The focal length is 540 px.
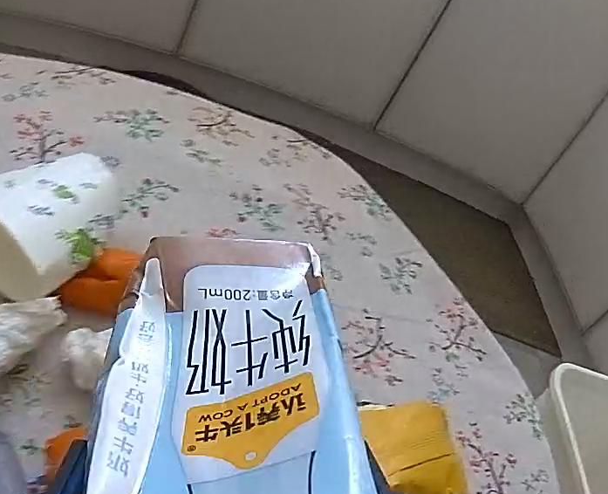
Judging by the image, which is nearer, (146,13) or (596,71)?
(146,13)

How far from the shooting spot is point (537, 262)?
111.0 centimetres

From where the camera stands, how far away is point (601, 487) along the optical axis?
509 millimetres

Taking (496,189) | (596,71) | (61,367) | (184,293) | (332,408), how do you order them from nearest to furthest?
1. (332,408)
2. (184,293)
3. (61,367)
4. (596,71)
5. (496,189)

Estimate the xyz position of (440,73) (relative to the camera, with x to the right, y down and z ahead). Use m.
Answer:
(0.267, -0.333, 0.974)

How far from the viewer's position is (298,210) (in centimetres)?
39.4

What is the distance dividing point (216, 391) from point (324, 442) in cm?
2.4

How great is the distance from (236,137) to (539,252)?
2.945 feet

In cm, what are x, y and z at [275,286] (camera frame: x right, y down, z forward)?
(-0.6, 0.9, 12.1)

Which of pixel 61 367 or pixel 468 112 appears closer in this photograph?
pixel 61 367

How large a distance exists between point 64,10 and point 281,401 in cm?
98.5

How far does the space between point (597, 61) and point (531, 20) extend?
6.99 inches

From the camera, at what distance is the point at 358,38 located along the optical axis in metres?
0.929

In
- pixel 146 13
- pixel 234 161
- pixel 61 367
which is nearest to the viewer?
pixel 61 367

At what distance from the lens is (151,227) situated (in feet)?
1.022

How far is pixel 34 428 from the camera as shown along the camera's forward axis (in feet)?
0.661

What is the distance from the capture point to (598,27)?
34.97 inches

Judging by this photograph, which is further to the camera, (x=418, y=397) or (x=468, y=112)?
(x=468, y=112)

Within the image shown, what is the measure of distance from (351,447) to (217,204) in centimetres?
27.8

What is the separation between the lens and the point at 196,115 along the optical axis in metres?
0.423

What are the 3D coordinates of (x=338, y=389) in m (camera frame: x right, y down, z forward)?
(0.007, 0.027, 0.100)

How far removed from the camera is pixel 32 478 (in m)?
0.186

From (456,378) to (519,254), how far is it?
2.970ft
